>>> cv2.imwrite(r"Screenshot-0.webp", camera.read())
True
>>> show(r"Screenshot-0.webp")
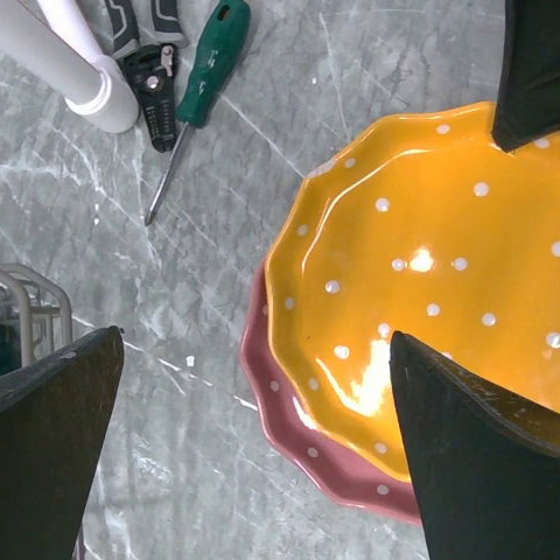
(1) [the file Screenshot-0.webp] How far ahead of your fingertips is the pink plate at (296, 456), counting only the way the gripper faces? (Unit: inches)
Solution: 1.0 inches
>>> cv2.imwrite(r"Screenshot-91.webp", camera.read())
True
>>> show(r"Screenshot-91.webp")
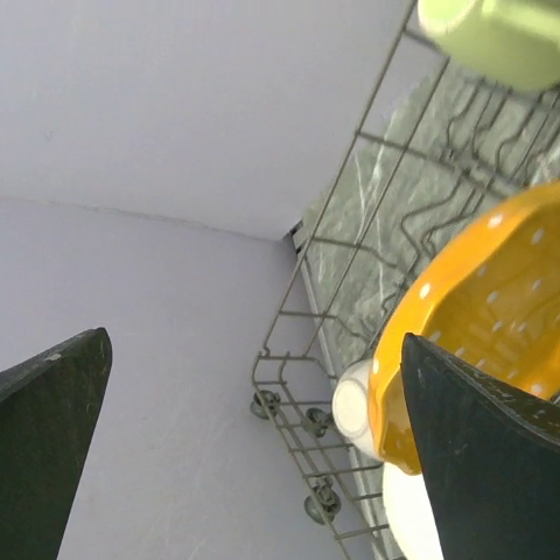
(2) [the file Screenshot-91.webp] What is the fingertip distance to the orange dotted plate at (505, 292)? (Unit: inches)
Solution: 6.7 inches
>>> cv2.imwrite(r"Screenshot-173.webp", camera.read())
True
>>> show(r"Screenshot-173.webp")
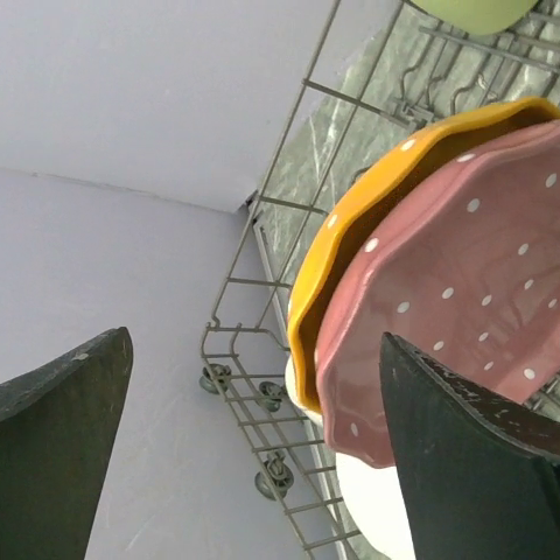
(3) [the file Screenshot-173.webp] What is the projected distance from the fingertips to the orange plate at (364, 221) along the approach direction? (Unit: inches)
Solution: 3.0 inches
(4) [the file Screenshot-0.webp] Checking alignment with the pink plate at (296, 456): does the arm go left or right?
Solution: Right
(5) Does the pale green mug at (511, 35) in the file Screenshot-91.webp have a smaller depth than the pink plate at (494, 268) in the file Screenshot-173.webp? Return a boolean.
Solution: False
